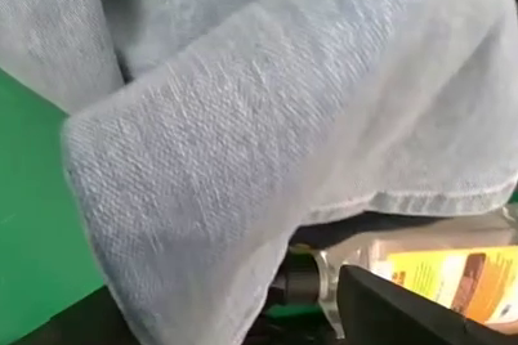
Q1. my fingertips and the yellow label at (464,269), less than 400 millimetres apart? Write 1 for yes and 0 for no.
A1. 1

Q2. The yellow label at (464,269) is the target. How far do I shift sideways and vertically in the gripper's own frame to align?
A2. right by 147 millimetres; down by 59 millimetres

